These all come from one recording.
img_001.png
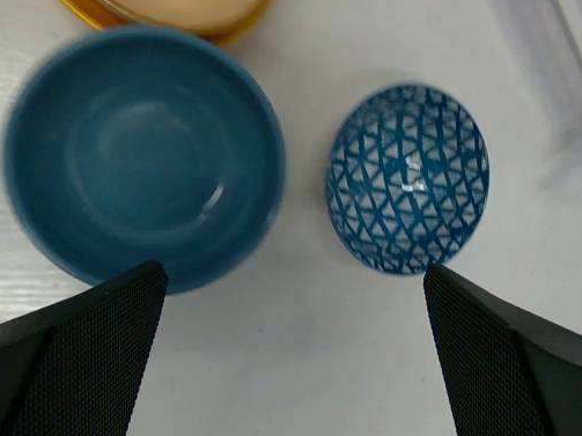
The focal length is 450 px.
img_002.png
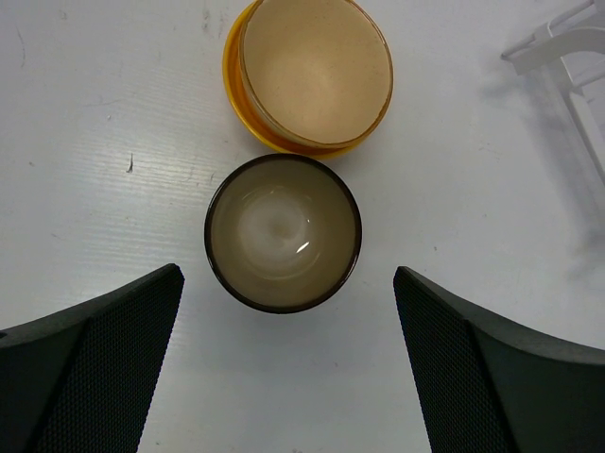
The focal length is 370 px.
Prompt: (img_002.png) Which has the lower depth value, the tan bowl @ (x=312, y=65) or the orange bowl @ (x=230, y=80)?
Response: The orange bowl

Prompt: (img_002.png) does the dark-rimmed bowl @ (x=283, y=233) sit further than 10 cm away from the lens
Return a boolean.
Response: True

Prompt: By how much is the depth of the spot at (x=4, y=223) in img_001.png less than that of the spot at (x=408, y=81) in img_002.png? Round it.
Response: 9 cm

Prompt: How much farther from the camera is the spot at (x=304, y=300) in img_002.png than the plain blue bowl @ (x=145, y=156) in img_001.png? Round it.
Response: 4 cm

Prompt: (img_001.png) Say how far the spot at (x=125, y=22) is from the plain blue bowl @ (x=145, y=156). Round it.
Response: 6 cm

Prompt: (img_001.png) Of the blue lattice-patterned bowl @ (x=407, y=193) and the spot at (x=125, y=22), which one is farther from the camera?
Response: The blue lattice-patterned bowl @ (x=407, y=193)

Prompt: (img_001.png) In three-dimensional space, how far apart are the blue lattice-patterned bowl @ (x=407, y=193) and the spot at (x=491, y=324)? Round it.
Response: 23 cm

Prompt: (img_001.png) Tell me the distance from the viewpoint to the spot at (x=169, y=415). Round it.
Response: 30 cm

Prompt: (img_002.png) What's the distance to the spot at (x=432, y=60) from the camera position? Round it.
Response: 35 cm

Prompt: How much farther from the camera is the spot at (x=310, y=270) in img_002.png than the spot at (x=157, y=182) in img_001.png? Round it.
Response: 6 cm

